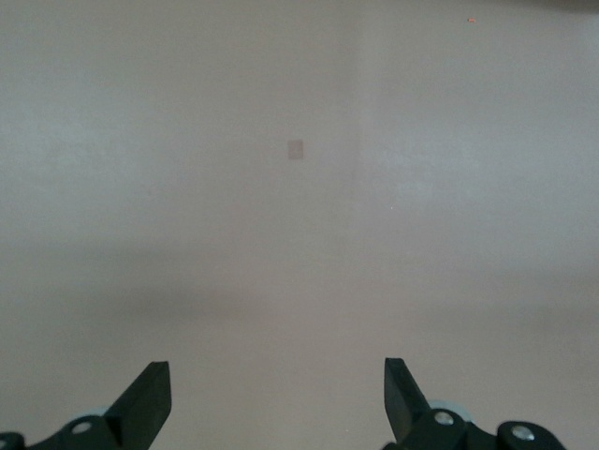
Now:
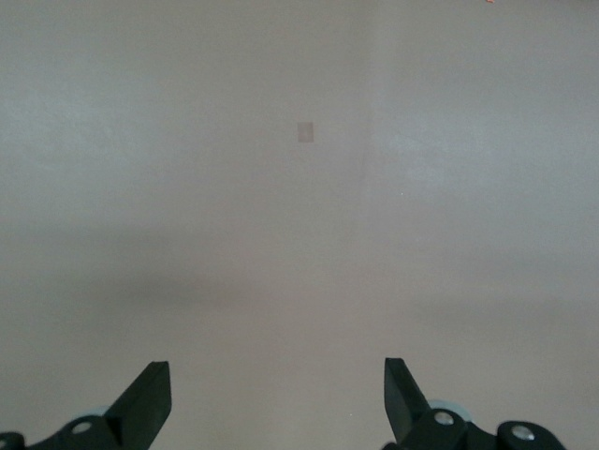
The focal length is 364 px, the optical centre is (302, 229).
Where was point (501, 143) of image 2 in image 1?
[487, 157]
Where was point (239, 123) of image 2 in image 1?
[230, 142]
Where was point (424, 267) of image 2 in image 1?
[416, 280]
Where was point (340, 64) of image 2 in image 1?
[328, 83]
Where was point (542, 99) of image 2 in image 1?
[526, 114]
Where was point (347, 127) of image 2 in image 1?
[336, 144]
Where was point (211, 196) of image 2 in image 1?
[203, 214]
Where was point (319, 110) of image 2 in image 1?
[308, 128]
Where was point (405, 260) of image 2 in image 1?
[397, 273]
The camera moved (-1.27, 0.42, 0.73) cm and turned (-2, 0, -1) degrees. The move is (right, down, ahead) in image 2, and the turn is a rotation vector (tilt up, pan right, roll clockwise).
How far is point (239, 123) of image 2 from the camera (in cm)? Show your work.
Same point in image 1: (230, 142)
Lens distortion: small
With the camera's turn undone = (230, 142) rotated by (2, 0, 1) degrees = (231, 127)
Disparity in x = 231 - 239 = -8 px, too small to triangulate
Estimated depth ≈ 54.3 cm
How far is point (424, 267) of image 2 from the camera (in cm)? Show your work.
Same point in image 1: (416, 280)
Lens distortion: small
With the camera's turn undone = (416, 280) rotated by (2, 0, 1) degrees = (415, 269)
Disparity in x = 415 - 424 = -9 px, too small to triangulate
Estimated depth ≈ 58.7 cm
